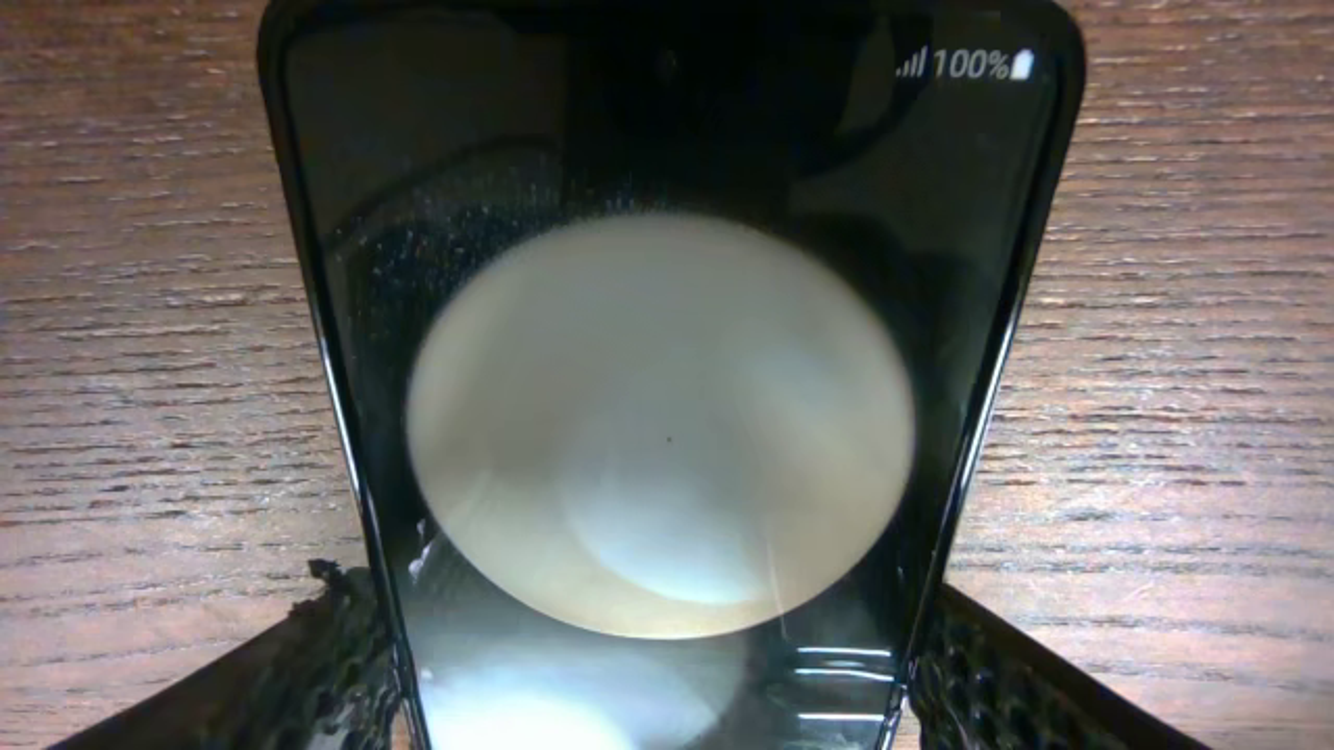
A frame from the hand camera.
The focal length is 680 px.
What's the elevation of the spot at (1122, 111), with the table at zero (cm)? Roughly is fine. Its height is 0 centimeters.
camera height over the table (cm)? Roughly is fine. It's 7 centimeters up.
